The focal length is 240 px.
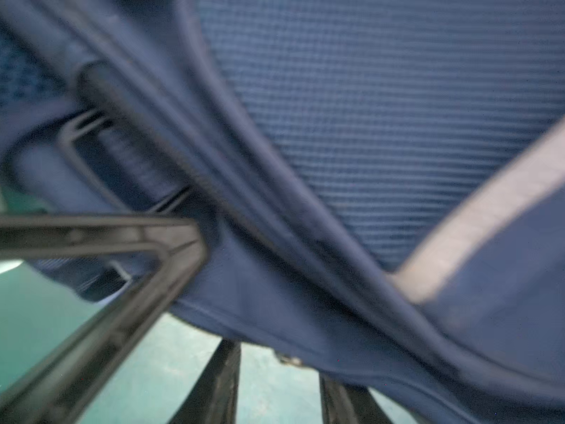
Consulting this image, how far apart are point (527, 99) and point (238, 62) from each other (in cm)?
6.4

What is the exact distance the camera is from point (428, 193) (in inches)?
2.26

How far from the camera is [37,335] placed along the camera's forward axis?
163 mm

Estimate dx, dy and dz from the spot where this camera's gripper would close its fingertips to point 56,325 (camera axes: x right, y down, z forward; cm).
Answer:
(-15.3, 2.5, 6.6)

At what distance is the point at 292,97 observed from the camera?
5.3cm

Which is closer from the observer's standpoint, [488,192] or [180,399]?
[488,192]

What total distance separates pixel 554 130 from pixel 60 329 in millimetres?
257

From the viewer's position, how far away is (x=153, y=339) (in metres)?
0.16

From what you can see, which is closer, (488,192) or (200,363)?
(488,192)

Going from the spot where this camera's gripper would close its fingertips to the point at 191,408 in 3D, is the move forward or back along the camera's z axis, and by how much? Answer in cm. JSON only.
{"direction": "back", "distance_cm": 3.5}

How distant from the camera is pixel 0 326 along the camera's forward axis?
6.37 inches

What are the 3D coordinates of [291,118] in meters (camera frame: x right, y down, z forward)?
(0.002, -0.020, 0.053)

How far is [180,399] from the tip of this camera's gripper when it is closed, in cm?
12.6

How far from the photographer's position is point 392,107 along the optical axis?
53 mm

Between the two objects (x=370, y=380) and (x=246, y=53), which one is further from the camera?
(x=370, y=380)

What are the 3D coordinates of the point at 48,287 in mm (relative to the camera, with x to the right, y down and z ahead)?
(-160, 48, 157)

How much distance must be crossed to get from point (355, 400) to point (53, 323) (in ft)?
0.67

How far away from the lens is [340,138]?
2.11 inches

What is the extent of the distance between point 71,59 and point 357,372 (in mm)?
109

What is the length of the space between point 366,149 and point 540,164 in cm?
3.6

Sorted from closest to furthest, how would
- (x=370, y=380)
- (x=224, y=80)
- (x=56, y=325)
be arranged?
(x=224, y=80) < (x=370, y=380) < (x=56, y=325)

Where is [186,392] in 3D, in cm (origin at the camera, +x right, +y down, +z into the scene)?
(-6.8, 11.9, 16.8)

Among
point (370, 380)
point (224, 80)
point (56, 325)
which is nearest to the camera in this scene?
point (224, 80)

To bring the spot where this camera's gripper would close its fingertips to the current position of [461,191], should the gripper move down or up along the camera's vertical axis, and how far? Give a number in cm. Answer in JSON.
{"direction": "up", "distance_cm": 5.3}

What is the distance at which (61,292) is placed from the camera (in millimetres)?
157

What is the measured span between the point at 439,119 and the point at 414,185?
1.4 centimetres

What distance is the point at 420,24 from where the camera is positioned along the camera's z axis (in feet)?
0.19
